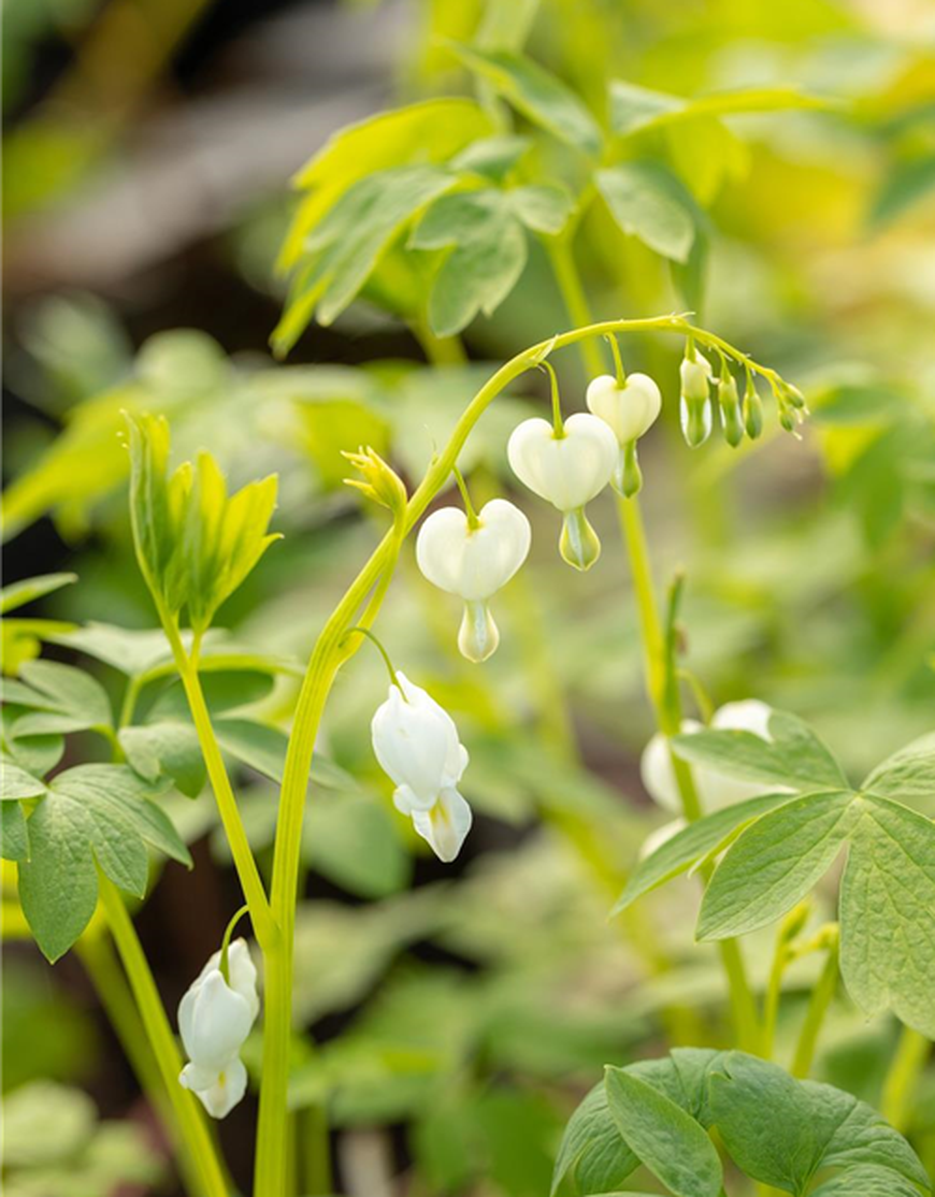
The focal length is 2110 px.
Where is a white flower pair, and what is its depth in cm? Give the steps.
Location: (219, 1029)
Edges: (212, 1117), (236, 939)
Span in the image = sqrt((236 - 212)^2 + (1117 - 939)^2) = 180 px
Actual span: about 2.7 cm
Distance = focal length * actual span / span in the image = 2110 * 2.7 / 180 = 31.6 cm
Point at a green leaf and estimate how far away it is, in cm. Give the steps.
Location: (679, 109)
Edges: (610, 109), (829, 101)
Span in the image = sqrt((829 - 610)^2 + (109 - 101)^2) = 219 px
Actual span: about 4.1 cm
Distance = focal length * actual span / span in the image = 2110 * 4.1 / 219 = 39.5 cm
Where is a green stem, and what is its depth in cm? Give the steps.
Location: (315, 706)
Edges: (255, 1192), (532, 346)
Span in the image = sqrt((532 - 255)^2 + (1192 - 346)^2) = 890 px
Actual span: about 13.5 cm
Distance = focal length * actual span / span in the image = 2110 * 13.5 / 890 = 32.0 cm
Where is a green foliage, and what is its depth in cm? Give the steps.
Location: (193, 526)
Edges: (150, 416), (221, 603)
Span in the image = sqrt((221 - 150)^2 + (603 - 416)^2) = 200 px
Actual span: about 3.1 cm
Distance = focal length * actual span / span in the image = 2110 * 3.1 / 200 = 32.7 cm
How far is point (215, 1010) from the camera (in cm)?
31.8
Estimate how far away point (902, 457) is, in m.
0.440
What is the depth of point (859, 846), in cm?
31.6
